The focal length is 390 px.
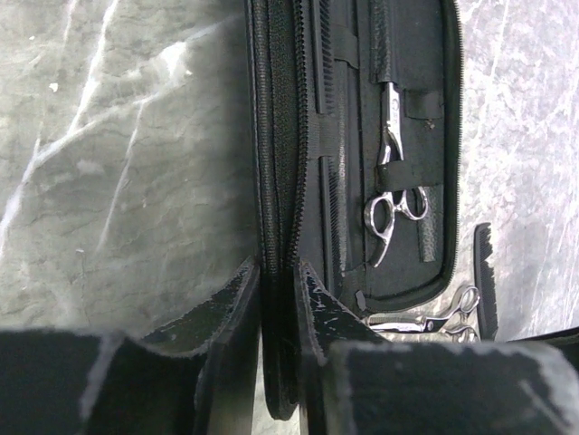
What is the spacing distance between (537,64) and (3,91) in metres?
0.482

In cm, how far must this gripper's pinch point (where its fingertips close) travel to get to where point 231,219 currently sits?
4.5

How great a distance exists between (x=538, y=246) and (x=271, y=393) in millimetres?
432

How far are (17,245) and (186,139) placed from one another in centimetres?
7.3

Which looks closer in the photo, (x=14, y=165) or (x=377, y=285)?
(x=14, y=165)

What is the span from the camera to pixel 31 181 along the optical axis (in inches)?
5.23

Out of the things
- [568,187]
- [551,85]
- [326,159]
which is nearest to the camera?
[326,159]

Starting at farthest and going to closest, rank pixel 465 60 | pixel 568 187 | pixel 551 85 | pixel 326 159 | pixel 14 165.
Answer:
1. pixel 568 187
2. pixel 551 85
3. pixel 465 60
4. pixel 326 159
5. pixel 14 165

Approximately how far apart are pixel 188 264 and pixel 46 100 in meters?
0.081

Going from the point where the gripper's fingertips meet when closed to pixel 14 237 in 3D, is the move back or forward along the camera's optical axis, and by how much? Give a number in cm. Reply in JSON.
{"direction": "back", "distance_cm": 1.9}

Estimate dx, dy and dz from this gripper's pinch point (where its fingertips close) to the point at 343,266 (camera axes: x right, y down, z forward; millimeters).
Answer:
(34, 9, 70)

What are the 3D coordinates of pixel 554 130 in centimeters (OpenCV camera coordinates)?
(32.1, -10.6, 46.4)

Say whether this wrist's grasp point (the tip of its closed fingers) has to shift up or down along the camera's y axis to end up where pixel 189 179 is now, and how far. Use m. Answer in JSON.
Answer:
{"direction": "up", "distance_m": 0.035}

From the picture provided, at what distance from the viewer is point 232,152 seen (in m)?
0.182

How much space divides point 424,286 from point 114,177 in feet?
0.702

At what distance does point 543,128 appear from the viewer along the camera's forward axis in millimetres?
440

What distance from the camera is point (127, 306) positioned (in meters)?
0.155

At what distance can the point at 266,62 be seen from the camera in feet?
0.473

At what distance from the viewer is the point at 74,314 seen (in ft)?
0.472

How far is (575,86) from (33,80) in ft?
2.015

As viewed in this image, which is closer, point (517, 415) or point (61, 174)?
point (517, 415)

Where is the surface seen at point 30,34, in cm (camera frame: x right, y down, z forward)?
(-8.6, -6.1, 13.0)

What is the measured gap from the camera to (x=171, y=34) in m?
0.160

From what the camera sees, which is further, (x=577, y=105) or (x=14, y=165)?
(x=577, y=105)

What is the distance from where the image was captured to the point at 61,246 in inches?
5.51

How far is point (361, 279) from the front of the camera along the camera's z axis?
0.235 meters

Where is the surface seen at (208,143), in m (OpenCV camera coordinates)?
(-0.036, -0.033, 0.174)
